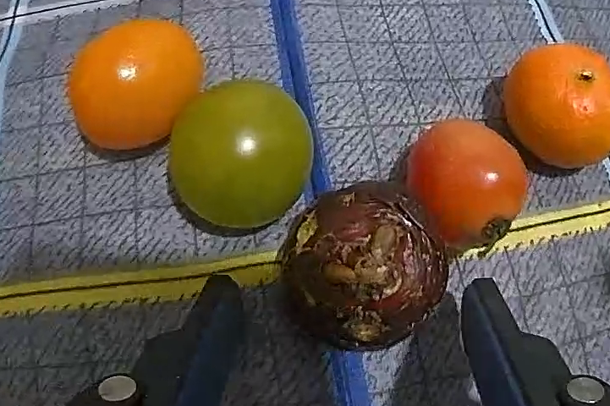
**Measuring horizontal pixel position from the image's left edge, is the mottled brown fruit at pixel 365,266 farther from that edge than the mandarin at pixel 565,105?
[A] no
[B] yes**
A

**If this photo were mirrored top-to-bottom, would the mandarin at pixel 565,105 appear on the right or left of the mottled brown fruit at pixel 365,266?
[A] left
[B] right**
B

**Which way should the camera pan to push the orange fruit at pixel 136,84 out of the frame as quickly as possible: right or left?
[A] left
[B] right**
B

